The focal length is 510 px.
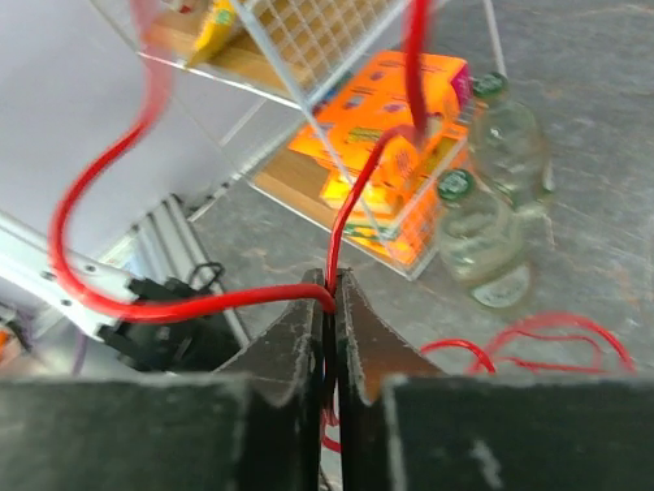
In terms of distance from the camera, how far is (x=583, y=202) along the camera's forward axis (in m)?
0.476

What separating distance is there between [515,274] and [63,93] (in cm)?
55.4

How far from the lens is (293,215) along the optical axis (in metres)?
0.644

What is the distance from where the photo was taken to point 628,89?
0.515 metres

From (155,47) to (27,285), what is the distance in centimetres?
25.7

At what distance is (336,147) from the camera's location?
443mm

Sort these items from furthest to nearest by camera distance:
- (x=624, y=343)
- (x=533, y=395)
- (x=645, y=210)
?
(x=645, y=210) > (x=624, y=343) > (x=533, y=395)

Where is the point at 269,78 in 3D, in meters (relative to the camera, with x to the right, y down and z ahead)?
(-0.041, -0.119, 0.358)

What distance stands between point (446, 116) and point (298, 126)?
0.996 feet

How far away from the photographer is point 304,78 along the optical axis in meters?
0.336

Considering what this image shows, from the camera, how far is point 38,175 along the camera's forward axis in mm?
659

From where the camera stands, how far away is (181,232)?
2.393 feet

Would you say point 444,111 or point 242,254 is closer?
point 444,111

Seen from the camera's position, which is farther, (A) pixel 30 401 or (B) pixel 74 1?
(B) pixel 74 1

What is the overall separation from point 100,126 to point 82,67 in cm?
8.3

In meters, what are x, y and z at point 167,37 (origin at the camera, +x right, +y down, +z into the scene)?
(-0.157, -0.205, 0.491)

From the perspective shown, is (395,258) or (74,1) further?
(74,1)

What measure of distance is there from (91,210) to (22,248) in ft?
1.028

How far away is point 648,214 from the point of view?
44.3cm

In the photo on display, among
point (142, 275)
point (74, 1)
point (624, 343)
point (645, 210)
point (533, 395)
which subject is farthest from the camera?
point (142, 275)

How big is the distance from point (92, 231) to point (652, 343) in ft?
2.316

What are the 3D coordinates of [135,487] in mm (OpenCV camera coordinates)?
(-11, 14, 31)

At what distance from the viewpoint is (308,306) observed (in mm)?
115
